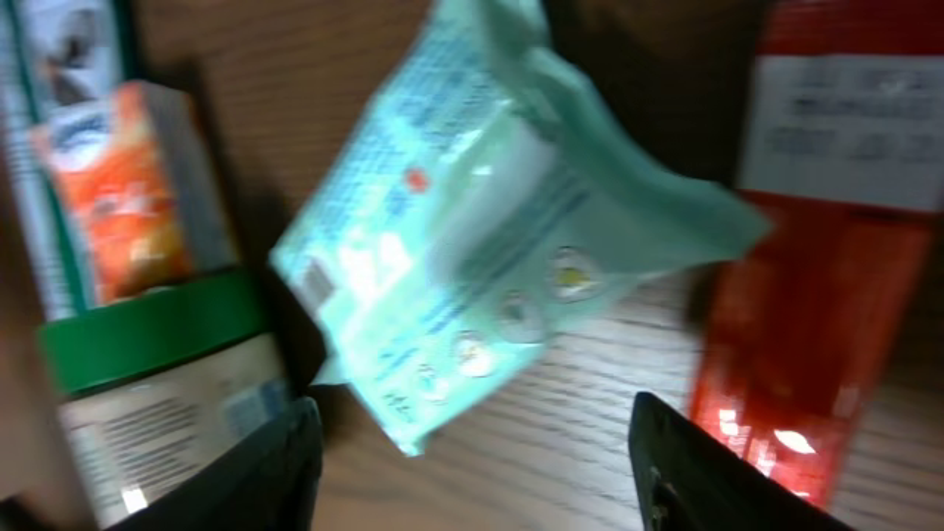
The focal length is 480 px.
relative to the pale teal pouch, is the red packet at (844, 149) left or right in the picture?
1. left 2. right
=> 2
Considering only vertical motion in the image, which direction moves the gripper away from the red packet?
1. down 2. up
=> 1
